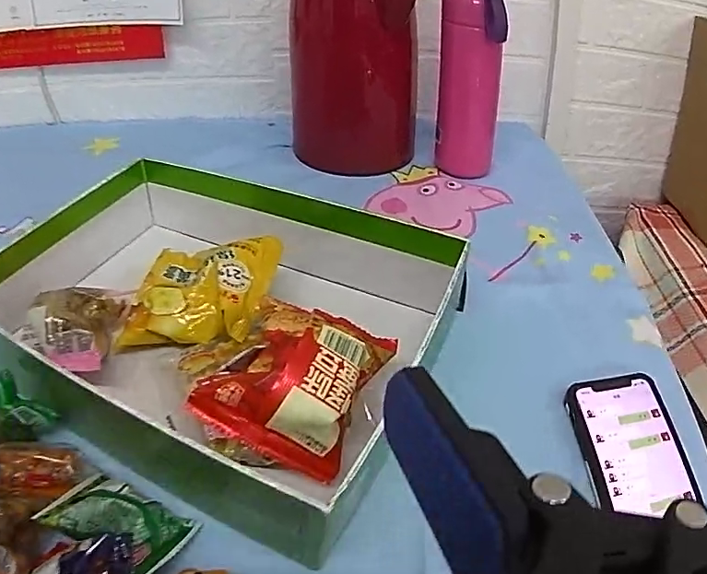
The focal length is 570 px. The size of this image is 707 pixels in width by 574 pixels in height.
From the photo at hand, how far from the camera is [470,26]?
483 millimetres

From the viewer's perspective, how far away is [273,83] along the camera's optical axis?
65.7cm

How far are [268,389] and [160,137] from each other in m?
0.472

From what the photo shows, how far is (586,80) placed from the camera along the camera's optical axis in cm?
65.6

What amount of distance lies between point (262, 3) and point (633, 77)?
0.491m

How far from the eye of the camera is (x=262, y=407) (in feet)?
0.900

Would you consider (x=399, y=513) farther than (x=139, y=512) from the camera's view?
Yes

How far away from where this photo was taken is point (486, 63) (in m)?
0.505

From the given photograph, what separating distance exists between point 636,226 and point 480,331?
15.51 inches

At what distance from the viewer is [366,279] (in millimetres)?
420

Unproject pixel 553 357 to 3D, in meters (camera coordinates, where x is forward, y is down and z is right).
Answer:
(0.385, 0.052, 0.145)

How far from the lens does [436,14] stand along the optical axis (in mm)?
608

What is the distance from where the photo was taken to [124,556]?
0.219 m

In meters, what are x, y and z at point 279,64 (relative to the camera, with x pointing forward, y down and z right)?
(0.642, -0.266, -0.080)

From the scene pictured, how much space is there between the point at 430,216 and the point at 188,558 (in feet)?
1.196

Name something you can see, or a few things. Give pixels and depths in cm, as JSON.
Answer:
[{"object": "dark red thermos jug", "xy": [351, 29], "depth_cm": 49.6}, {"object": "pink bottle", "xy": [468, 76], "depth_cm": 51.6}, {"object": "lit phone", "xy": [632, 449], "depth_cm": 31.4}, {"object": "red packet", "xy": [287, 393], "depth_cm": 27.3}, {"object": "green cardboard box", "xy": [268, 495], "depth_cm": 23.0}, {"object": "yellow packet", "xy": [204, 292], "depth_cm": 35.3}]

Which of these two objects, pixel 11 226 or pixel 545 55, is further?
pixel 545 55
